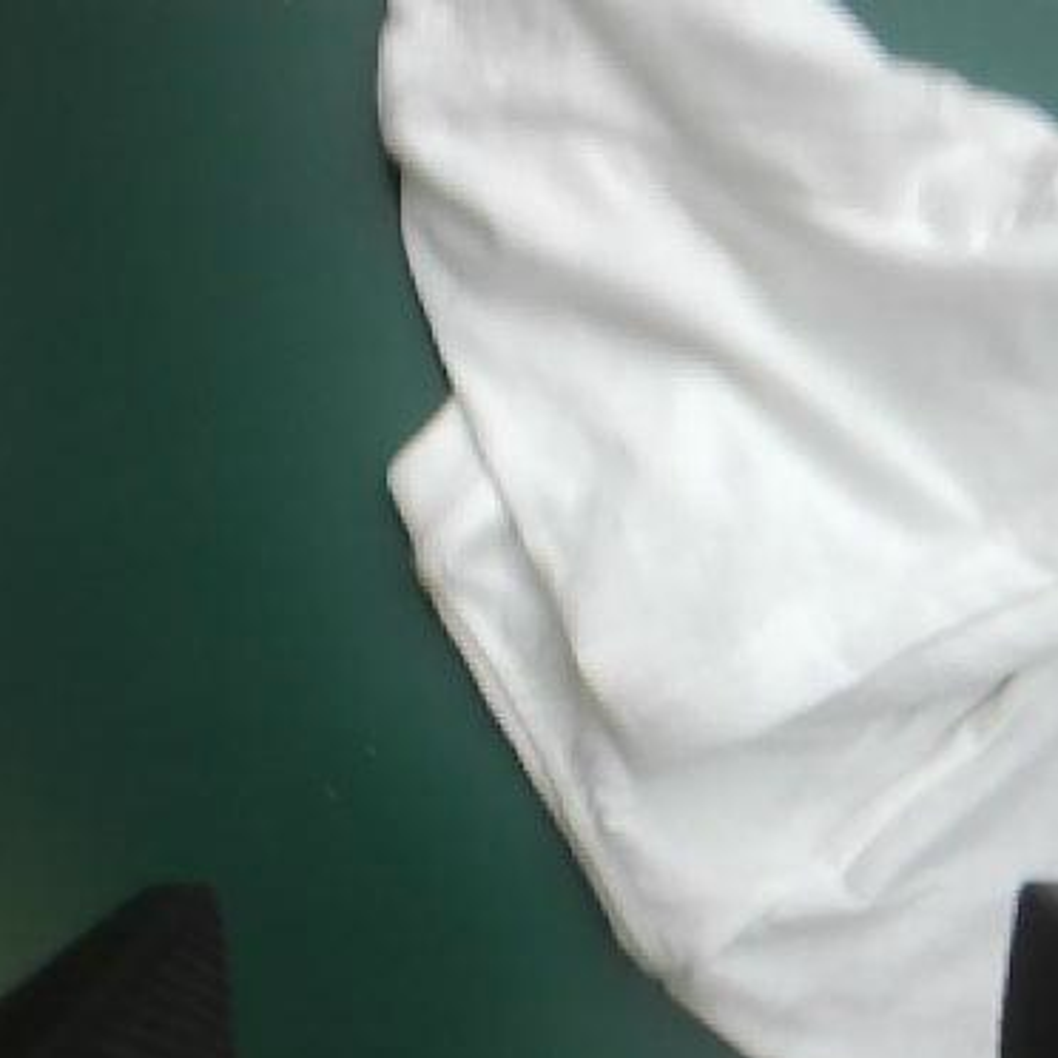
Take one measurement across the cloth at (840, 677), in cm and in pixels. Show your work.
Real size ≈ 24.8 cm
Edges: (725, 1033), (1027, 105)
Size in the image = √((1027 - 725)² + (1033 - 105)²) = 976 px
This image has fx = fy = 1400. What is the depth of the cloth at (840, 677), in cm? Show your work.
Distance = focal length · real size / size in the image = 1400 · 24.8 / 976 = 35.6 cm
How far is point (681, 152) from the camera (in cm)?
35.9
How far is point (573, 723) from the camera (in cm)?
31.7
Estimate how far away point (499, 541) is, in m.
0.315
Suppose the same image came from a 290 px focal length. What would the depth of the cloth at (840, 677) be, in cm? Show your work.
Distance = focal length · real size / size in the image = 290 · 24.8 / 976 = 7.4 cm
